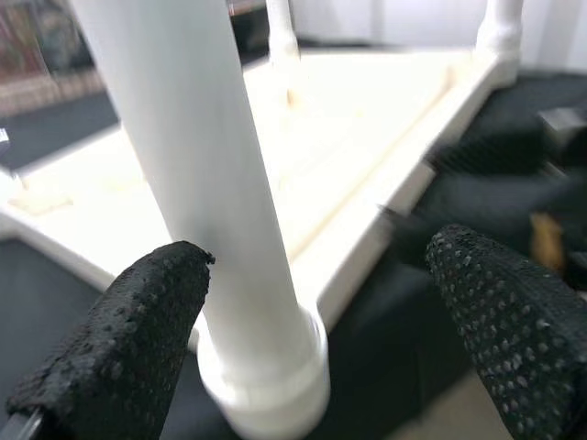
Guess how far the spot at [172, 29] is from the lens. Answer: 7.9cm
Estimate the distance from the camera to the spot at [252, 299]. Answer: 11.5cm
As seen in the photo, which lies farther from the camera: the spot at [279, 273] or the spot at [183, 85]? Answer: The spot at [279, 273]
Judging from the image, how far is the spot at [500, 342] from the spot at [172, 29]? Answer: 9.2cm
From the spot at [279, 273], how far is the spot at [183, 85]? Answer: 6.3cm
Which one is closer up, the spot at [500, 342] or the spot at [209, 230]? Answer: The spot at [500, 342]
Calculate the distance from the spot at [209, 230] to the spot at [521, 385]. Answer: 7.8cm
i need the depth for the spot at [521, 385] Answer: 6.5cm
